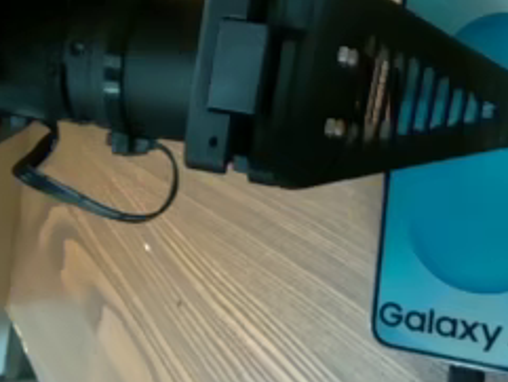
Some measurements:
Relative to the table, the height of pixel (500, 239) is 0.016 m.
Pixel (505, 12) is 0.019 m above the table.
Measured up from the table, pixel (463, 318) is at 0.021 m.
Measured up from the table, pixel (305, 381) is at 0.000 m.
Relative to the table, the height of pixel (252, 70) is 0.115 m.
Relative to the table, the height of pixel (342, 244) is 0.000 m.
